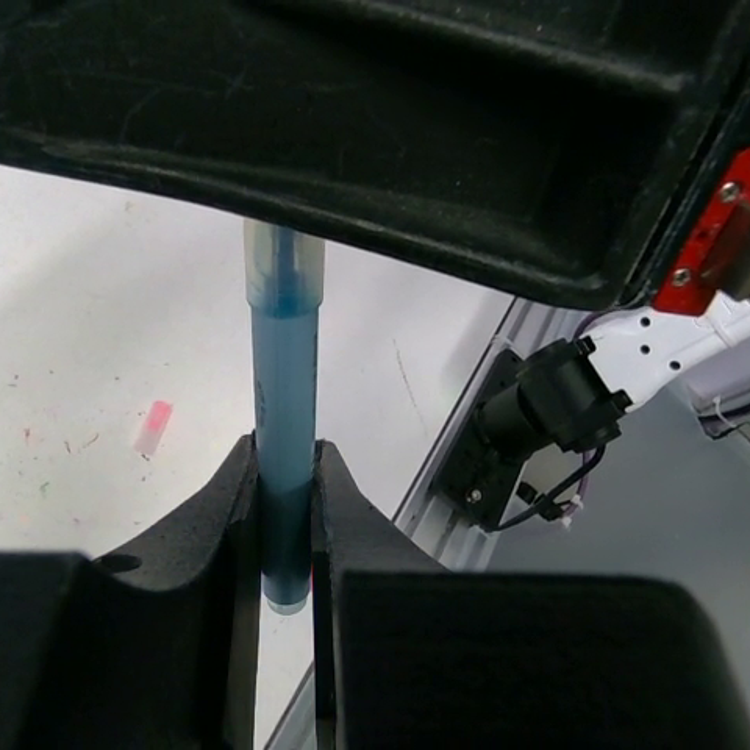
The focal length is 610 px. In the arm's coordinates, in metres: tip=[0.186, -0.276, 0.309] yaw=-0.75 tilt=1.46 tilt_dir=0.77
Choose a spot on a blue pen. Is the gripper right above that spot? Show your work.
Blue pen: at (285, 392)
Where the gripper would land: (106, 635)
Gap right in the picture ≈ -0.019 m, ignoring height (the point only appears right of the landing spot because of the viewpoint)
Gap up in the picture ≈ -0.011 m, ignoring height (the point only appears above the landing spot because of the viewpoint)
Picture right, in the arm's axes = (cos(yaw), sin(yaw)) = (cos(-0.75), sin(-0.75)) = (0.732, -0.682)
Picture up, in the arm's axes = (-sin(yaw), cos(yaw)) = (0.682, 0.732)
Move = gap right × picture right + gap up × picture up = -0.019 × (0.732, -0.682) + (-0.011) × (0.682, 0.732) = (-0.021, 0.005) m
Target = tip + move = (0.186, -0.276) + (-0.021, 0.005) = (0.165, -0.271) m
Length of the move = √((-0.021)² + 0.005²) = 0.022 m
Lined up (within 0.02 m)? 0.022 ≥ 0.02, so no
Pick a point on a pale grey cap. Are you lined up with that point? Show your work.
Pale grey cap: at (282, 266)
Where the gripper would land: (106, 635)
Gap right in the picture ≈ -0.028 m, ignoring height (the point only appears right of the landing spot because of the viewpoint)
Gap up in the picture ≈ 0.000 m
Picture right, in the arm's axes = (cos(yaw), sin(yaw)) = (cos(-0.75), sin(-0.75)) = (0.732, -0.682)
Picture up, in the arm's axes = (-sin(yaw), cos(yaw)) = (0.682, 0.732)
Move = gap right × picture right + gap up × picture up = -0.028 × (0.732, -0.682) + 0.000 × (0.682, 0.732) = (-0.020, 0.019) m
Target = tip + move = (0.186, -0.276) + (-0.020, 0.019) = (0.166, -0.257) m
Length of the move = √((-0.020)² + 0.019²) = 0.028 m
Lined up (within 0.02 m)? 0.028 ≥ 0.02, so no
